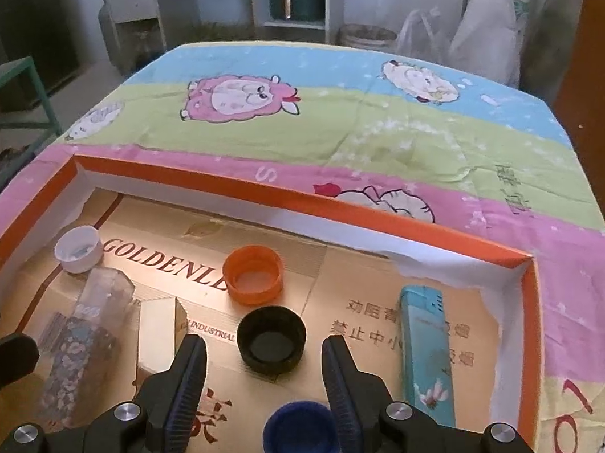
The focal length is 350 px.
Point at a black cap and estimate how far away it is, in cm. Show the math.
Location: (271, 331)
Edges: (236, 340), (305, 340)
Size in the image = 305 - 236 = 69 px
Physical size ≈ 2.9 cm
Depth = focal length × physical size / size in the image = 350 × 2.9 / 69 = 14.7 cm
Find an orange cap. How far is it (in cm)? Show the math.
Location: (252, 270)
Edges: (223, 275), (282, 275)
Size in the image = 282 - 223 = 59 px
Physical size ≈ 3.0 cm
Depth = focal length × physical size / size in the image = 350 × 3.0 / 59 = 17.8 cm
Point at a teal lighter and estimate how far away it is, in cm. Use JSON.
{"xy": [426, 347], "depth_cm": 13.9}
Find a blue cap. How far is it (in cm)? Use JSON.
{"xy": [300, 435], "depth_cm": 12.3}
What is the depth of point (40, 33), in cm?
171.8
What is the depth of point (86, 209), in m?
0.229
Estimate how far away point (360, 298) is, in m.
0.171
